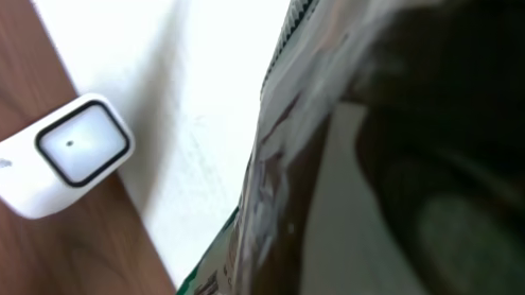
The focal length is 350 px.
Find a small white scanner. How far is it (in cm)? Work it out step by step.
Location: (40, 169)
Opposite edges: (35, 122), (77, 198)
Span in the image = √((77 - 35)² + (198 - 122)²) = 87 px
Physical span ≈ 8.7 cm
Distance from the camera = focal length · physical span / span in the image = 350 · 8.7 / 87 = 35.0 cm
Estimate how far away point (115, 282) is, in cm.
45.2
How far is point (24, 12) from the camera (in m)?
0.422
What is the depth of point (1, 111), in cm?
37.4
